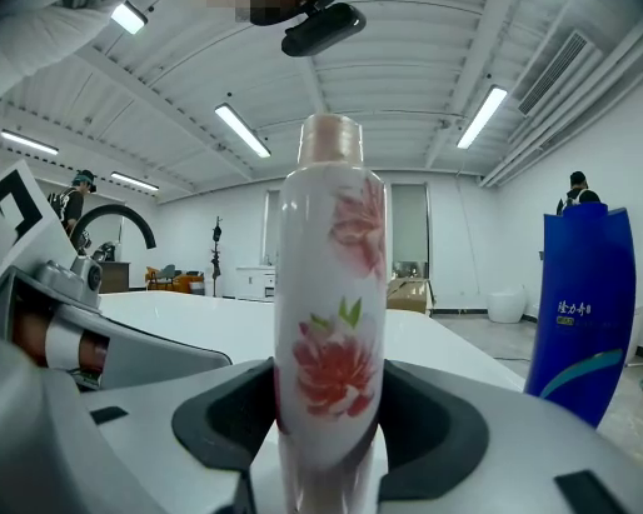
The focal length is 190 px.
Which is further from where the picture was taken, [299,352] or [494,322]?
[494,322]

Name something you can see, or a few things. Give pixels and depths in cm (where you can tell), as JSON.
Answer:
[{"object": "flowered bottle", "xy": [327, 320], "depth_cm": 7.9}, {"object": "blue bottle", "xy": [579, 310]}]

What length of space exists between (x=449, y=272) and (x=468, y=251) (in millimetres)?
543

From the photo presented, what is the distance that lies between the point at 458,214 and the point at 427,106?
2092mm

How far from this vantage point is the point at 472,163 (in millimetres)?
2885

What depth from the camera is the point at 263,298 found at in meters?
3.372

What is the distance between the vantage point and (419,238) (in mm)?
3460

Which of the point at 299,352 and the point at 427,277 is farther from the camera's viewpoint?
the point at 427,277

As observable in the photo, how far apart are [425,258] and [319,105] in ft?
10.303

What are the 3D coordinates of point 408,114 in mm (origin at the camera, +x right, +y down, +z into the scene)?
(1197, -2016, 2171)

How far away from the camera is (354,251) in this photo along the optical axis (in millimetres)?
80

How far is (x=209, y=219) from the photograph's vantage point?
433.2cm

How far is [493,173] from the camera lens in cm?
251.0

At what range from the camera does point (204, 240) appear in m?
4.319

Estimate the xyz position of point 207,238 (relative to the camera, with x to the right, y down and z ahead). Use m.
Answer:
(-2.840, -0.488, 4.308)

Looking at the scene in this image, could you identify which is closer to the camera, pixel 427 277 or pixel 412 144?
pixel 412 144

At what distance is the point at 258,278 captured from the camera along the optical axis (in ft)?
11.145
